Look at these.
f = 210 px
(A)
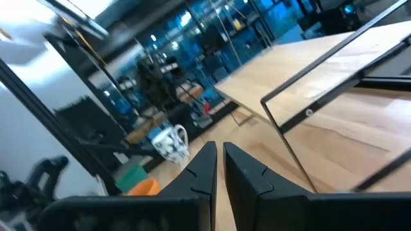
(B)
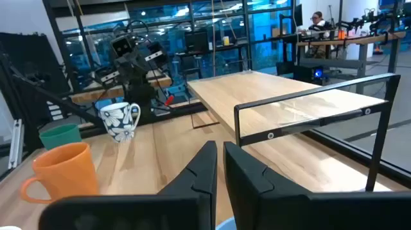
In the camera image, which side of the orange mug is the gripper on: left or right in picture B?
Right
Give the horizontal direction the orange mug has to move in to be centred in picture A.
Right
